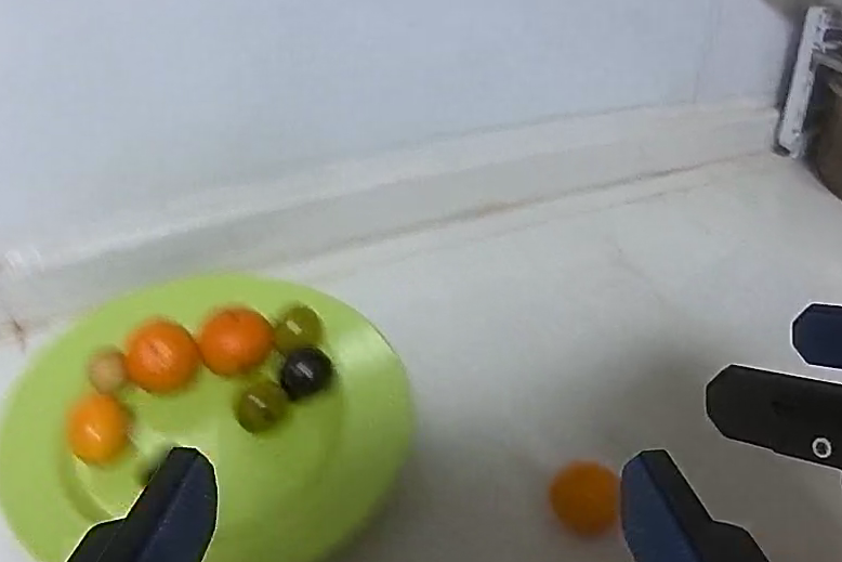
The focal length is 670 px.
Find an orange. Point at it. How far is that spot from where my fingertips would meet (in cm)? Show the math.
Where the fingertips would meet: pixel (416, 457), depth ≈ 13.1 cm
Orange: pixel (157, 353), depth ≈ 32.3 cm
Ahead = object depth - fingertip depth = 32.3 - 13.1 = 19.2 cm
Right of the fingertips ≈ -13.3 cm
Down from the fingertips ≈ 0.1 cm
Total distance = √(ahead² + right² + down²) = √(19.2² + (-13.3)² + 0.1²) = 23.4 cm
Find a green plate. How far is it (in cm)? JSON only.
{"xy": [302, 485], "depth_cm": 29.3}
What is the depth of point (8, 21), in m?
0.297
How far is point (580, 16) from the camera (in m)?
0.457
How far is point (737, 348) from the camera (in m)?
0.382
